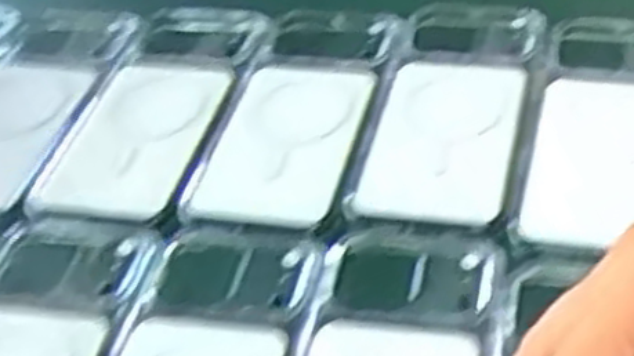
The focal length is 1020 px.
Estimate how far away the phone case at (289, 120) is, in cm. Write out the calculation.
Edge pixels: (333, 12), (253, 225)
True size ≈ 12.1 cm
Size in the image = √((333 - 253)² + (225 - 12)²) = 228 px
Distance = focal length × true size / size in the image = 1020 × 12.1 / 228 = 54.1 cm
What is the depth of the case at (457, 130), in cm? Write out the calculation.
Edge pixels: (473, 4), (421, 223)
True size ≈ 11.9 cm
Size in the image = √((473 - 421)² + (223 - 4)²) = 225 px
Distance = focal length × true size / size in the image = 1020 × 11.9 / 225 = 53.9 cm
